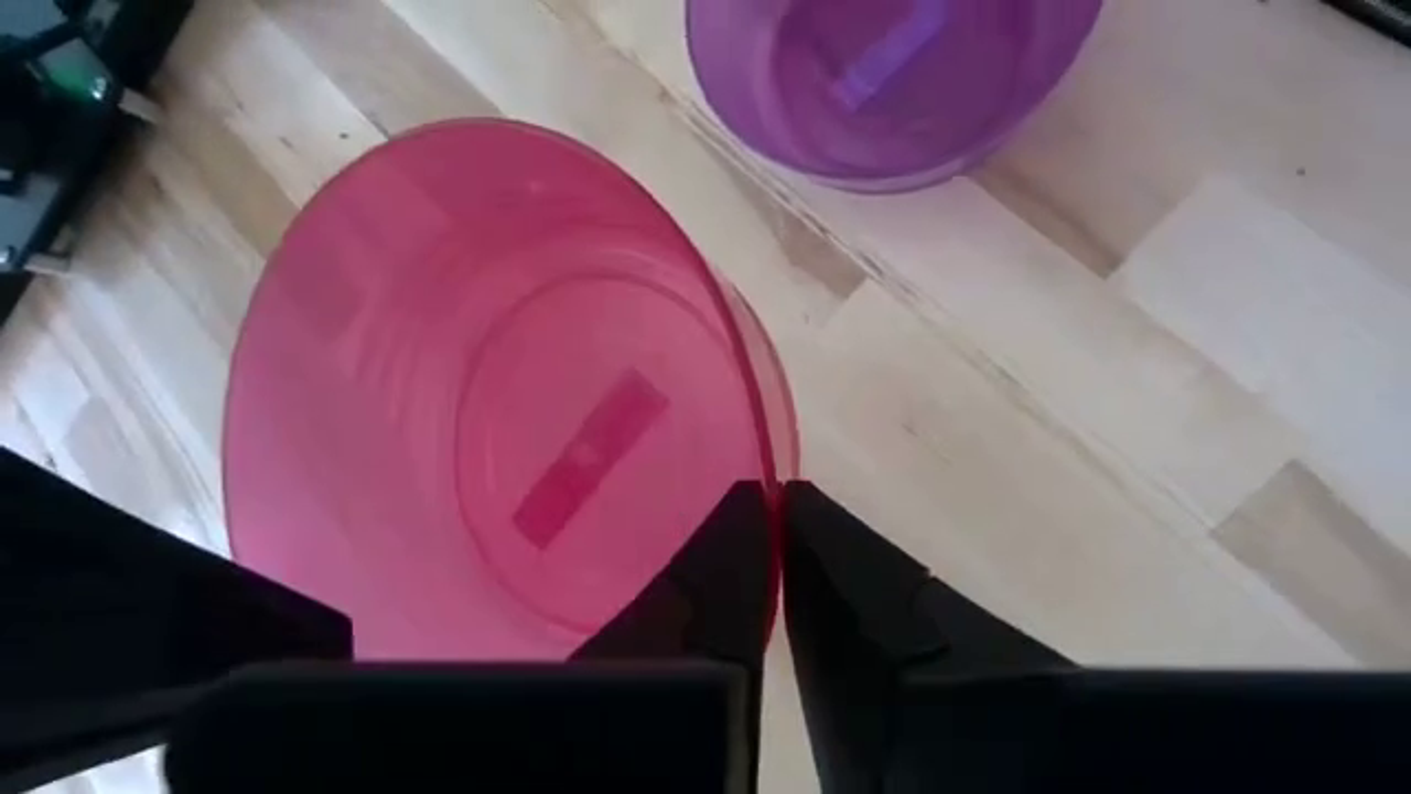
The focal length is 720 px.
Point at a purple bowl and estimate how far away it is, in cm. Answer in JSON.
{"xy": [874, 89], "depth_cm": 23.8}
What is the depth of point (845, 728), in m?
0.07
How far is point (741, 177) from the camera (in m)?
0.26
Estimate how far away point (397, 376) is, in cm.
15.0
